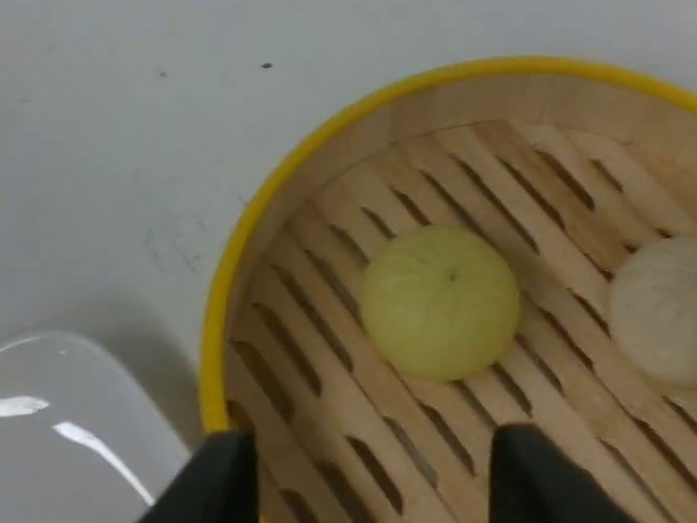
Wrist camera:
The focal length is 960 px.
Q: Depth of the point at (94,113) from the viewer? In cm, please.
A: 42.8 cm.
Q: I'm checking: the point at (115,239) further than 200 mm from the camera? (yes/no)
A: Yes.
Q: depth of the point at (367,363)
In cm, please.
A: 34.6 cm.
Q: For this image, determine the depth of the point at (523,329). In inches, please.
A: 13.9 in.
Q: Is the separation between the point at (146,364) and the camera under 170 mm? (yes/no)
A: No.
